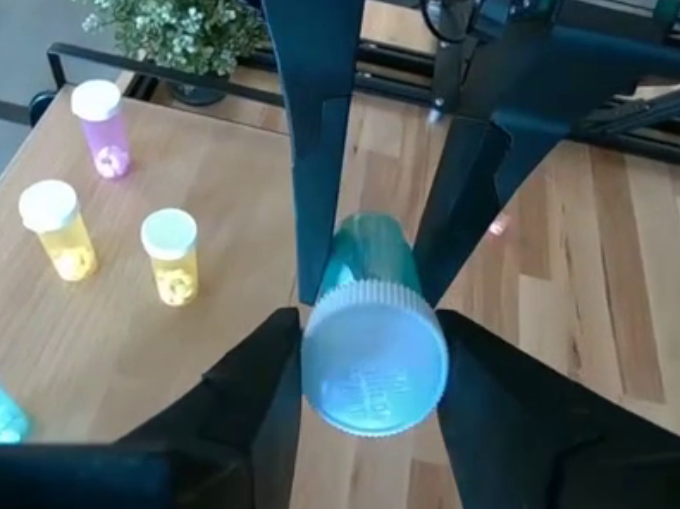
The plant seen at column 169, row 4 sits 0.434 m from the camera.
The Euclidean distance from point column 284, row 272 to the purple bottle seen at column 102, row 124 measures 0.135 m.
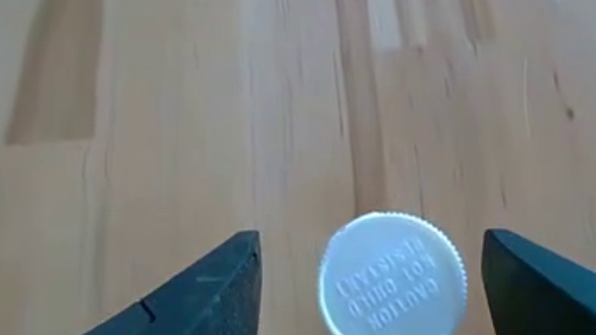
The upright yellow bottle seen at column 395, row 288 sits 0.094 m from the camera.
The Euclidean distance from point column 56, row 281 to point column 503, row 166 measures 0.139 m.
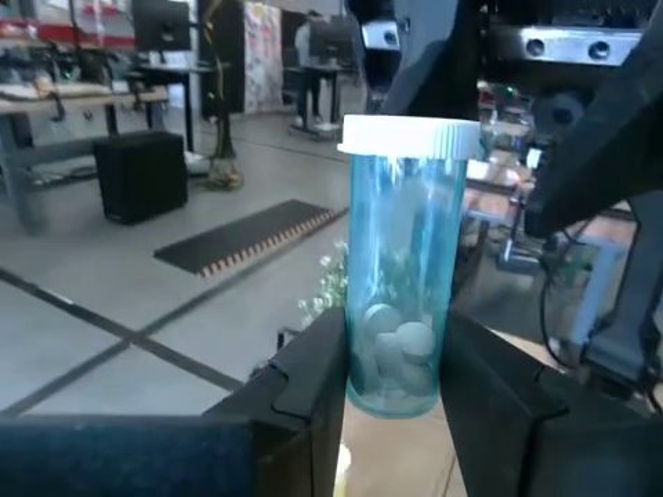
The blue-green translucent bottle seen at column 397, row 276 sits 0.091 m from the camera.
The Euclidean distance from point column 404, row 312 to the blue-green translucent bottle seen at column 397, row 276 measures 0.008 m.
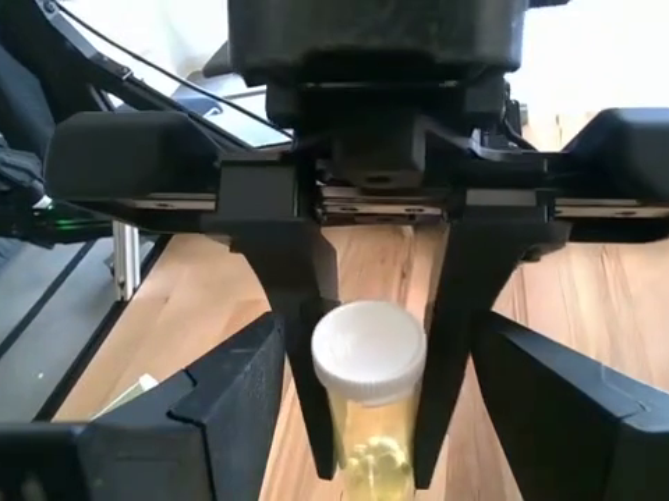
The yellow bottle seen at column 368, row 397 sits 0.099 m from the camera.
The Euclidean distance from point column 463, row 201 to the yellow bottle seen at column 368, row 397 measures 0.055 m.
